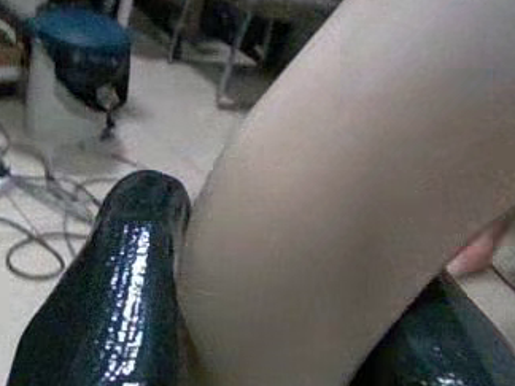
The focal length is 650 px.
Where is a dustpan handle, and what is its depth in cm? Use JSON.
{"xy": [428, 65], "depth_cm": 5.6}
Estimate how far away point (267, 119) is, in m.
0.07
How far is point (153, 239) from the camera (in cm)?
6.8
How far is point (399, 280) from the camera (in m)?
0.06
